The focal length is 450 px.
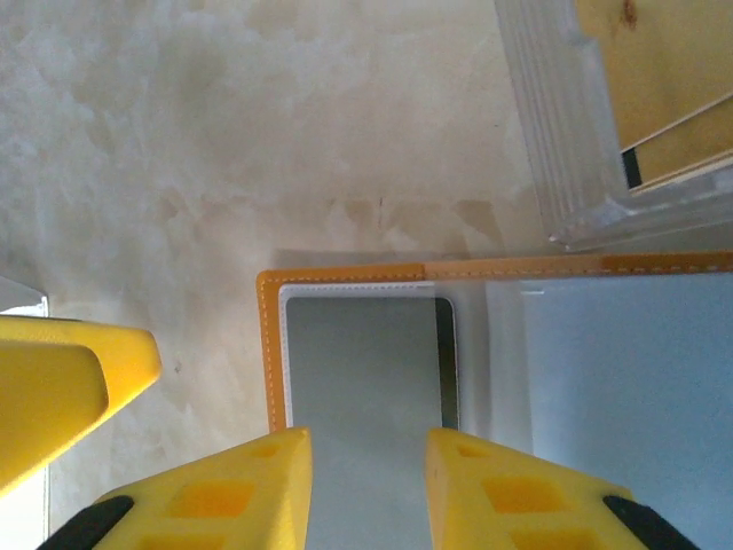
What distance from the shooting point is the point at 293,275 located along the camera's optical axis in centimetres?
15.0

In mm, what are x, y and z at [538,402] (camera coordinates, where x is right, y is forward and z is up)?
(39, 101, -28)

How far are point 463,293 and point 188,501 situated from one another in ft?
0.25

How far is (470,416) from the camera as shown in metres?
0.11

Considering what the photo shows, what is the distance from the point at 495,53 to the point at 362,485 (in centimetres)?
12.3

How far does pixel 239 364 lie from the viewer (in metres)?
0.17

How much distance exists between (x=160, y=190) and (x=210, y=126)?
0.04 m

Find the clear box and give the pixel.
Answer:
[573,172]

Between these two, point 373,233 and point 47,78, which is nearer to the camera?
point 373,233

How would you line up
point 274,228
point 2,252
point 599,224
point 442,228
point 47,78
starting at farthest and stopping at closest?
point 2,252
point 47,78
point 274,228
point 442,228
point 599,224

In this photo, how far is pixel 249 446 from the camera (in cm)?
8.0

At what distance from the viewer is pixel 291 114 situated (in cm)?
14.8

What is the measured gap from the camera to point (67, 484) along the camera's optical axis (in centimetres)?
26.0

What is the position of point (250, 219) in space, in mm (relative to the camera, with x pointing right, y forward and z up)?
(-42, 161, 22)

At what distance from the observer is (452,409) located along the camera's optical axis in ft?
0.38

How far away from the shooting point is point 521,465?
0.07 metres

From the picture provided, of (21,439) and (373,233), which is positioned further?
(373,233)
